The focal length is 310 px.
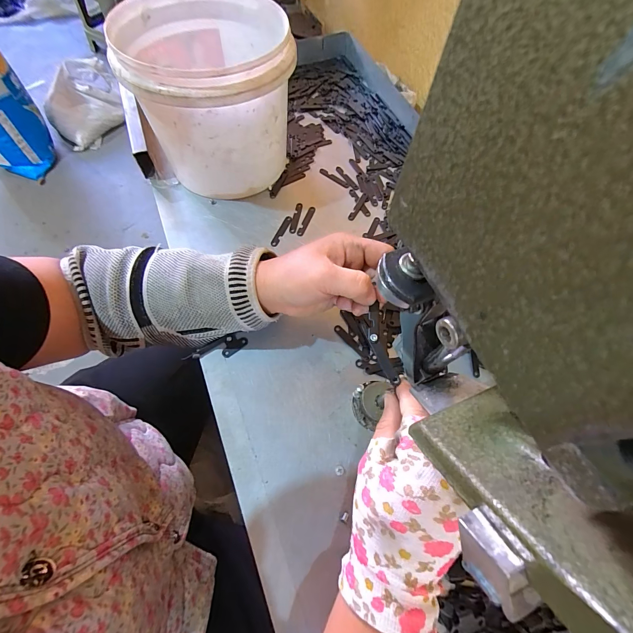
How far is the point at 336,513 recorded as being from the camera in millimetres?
269

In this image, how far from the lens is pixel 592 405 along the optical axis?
6.0cm

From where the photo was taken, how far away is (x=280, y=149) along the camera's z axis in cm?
41.0

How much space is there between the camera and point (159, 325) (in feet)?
0.959

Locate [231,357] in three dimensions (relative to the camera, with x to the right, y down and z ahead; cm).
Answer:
(-8.9, 4.2, 32.5)

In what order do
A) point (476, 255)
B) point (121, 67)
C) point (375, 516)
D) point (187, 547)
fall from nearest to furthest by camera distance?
1. point (476, 255)
2. point (375, 516)
3. point (121, 67)
4. point (187, 547)

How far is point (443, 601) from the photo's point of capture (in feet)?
0.801

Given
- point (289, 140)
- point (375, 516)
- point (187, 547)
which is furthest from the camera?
point (289, 140)

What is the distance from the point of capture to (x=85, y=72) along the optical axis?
156.0 centimetres

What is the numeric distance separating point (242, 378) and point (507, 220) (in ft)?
0.952

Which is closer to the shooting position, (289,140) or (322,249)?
(322,249)

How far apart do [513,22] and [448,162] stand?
0.083ft

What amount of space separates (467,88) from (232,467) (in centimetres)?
30.4

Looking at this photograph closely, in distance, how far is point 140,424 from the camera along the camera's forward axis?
1.348 ft

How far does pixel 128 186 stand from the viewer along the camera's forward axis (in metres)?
1.473

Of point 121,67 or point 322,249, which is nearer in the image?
point 322,249

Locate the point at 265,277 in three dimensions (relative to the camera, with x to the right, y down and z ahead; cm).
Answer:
(-4.3, -3.3, 26.2)

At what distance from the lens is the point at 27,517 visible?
0.183 m

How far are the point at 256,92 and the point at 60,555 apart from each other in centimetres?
40.1

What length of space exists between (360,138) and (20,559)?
1.882ft

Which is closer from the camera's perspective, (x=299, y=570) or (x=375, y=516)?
(x=375, y=516)

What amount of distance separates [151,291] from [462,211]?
0.917ft

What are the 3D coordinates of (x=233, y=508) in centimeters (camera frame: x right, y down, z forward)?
(-13.8, 31.8, 51.4)
